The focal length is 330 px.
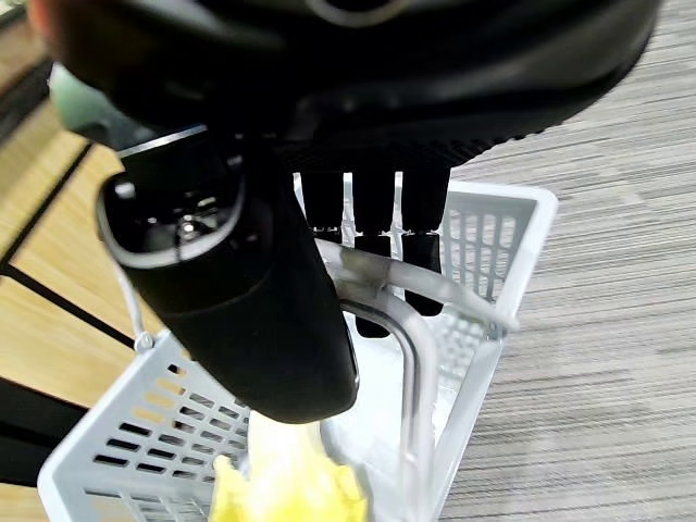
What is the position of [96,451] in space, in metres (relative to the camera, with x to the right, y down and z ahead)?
(-0.212, 0.153, 0.277)

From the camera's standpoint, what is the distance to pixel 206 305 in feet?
0.20

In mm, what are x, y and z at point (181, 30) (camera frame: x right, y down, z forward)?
(-20, -29, 40)

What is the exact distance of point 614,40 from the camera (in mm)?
42

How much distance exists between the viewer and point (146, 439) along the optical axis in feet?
1.00

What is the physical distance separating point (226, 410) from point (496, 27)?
39.1 cm

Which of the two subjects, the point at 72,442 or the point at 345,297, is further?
the point at 72,442

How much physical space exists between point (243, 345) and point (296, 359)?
14 mm

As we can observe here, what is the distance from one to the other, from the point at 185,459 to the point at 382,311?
1.110ft

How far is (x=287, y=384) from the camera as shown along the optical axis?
0.08 m

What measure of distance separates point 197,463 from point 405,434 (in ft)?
0.96

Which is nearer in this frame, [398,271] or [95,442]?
[398,271]

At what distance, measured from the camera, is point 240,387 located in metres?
0.08

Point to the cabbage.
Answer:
(284,483)

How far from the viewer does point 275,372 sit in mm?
79

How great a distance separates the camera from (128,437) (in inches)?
11.60

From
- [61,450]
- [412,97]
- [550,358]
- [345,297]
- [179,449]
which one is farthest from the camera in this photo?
[550,358]

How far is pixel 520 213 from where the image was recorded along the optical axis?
286mm
